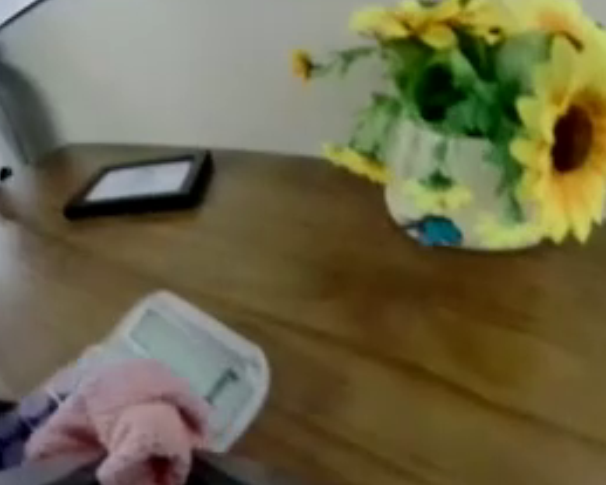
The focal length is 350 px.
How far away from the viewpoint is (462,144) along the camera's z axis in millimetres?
196

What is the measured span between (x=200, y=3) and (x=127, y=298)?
336mm

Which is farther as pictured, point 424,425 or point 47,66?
point 47,66

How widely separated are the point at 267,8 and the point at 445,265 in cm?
28.7

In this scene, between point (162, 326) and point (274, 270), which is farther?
point (274, 270)

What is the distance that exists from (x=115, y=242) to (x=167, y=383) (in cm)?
25.1

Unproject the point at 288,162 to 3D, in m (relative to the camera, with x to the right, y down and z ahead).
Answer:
(-0.013, -0.088, 0.404)

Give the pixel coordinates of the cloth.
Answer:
(134, 446)

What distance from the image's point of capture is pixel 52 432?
85 millimetres

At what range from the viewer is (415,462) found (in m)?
0.154

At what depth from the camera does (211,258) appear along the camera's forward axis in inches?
10.71

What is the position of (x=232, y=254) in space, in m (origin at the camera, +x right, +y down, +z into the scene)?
(-0.054, 0.009, 0.276)

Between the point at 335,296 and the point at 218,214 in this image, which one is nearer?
the point at 335,296

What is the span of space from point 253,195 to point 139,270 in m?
0.138

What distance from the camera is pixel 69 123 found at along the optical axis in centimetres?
55.7

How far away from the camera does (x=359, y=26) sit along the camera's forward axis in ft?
0.807

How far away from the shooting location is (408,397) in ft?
0.596

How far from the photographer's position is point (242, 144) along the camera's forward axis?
441 mm
